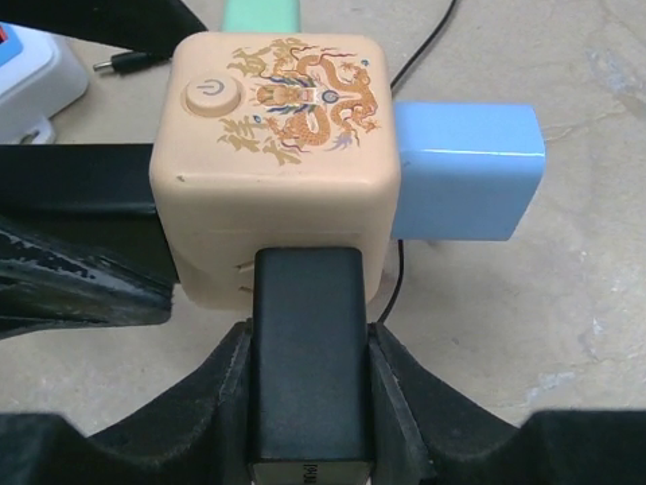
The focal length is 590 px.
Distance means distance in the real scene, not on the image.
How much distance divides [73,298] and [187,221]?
0.096 ft

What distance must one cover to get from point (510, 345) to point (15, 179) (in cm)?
17.6

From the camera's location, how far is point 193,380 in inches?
3.99

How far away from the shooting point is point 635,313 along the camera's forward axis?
219 mm

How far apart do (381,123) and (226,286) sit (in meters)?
0.059

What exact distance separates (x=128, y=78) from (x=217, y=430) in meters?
0.231

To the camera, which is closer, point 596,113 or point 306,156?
point 306,156

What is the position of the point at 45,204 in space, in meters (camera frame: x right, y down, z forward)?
(-0.070, -0.010, 0.145)

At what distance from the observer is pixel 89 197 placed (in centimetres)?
14.6

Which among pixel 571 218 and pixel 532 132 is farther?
pixel 571 218

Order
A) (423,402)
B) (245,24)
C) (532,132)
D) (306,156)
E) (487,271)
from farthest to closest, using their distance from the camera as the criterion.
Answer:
(487,271), (245,24), (532,132), (306,156), (423,402)

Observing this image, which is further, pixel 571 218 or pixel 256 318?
pixel 571 218

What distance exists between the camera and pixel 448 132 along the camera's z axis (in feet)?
0.511

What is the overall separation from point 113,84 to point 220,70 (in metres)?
0.152

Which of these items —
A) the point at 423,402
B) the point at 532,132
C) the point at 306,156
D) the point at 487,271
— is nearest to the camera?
the point at 423,402

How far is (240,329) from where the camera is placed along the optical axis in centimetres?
13.3

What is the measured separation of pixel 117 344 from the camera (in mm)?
240

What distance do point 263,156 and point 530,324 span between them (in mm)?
141

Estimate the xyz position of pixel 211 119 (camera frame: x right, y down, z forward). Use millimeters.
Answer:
(-26, -28, 133)

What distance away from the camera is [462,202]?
0.162 meters

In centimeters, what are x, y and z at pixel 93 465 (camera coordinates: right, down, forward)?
(-1.6, 1.6, 4.2)

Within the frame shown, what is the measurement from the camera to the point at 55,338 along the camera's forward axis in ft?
0.800

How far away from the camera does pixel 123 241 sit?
0.153 meters
